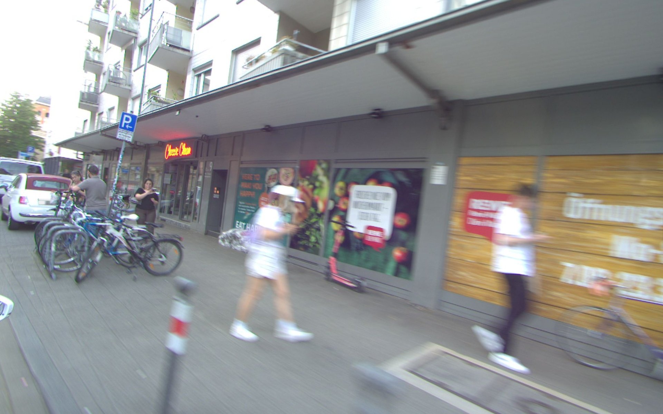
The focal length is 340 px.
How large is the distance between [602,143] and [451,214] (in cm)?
210

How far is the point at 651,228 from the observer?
13.1ft

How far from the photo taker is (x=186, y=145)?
13.2 m

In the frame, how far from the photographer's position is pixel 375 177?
6.74 metres

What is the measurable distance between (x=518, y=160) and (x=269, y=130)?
642cm

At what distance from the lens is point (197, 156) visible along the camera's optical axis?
12.8m

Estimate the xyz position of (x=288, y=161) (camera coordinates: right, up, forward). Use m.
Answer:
(-1.15, 1.38, 8.84)

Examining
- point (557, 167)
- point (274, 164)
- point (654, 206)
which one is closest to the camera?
point (654, 206)

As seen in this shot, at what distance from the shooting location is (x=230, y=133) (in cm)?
1114

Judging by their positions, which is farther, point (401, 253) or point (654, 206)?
point (401, 253)

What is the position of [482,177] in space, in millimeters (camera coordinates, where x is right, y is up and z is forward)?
(2346, 589, 5339)

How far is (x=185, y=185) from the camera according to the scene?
14.7 m

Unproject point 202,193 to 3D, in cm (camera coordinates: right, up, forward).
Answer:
(-470, 80, 1225)

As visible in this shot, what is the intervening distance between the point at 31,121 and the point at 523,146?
6845 cm

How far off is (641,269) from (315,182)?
5.89 metres

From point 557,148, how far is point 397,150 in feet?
8.47

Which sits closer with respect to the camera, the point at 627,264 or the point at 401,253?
the point at 627,264

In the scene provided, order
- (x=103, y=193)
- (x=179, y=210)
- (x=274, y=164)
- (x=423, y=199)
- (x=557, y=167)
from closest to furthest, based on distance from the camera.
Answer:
(x=557, y=167)
(x=423, y=199)
(x=103, y=193)
(x=274, y=164)
(x=179, y=210)

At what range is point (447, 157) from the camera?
567 centimetres

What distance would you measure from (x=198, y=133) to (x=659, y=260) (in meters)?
12.4

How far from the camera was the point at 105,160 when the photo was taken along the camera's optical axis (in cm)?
2295

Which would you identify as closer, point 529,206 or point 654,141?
point 529,206

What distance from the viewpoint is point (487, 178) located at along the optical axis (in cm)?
530
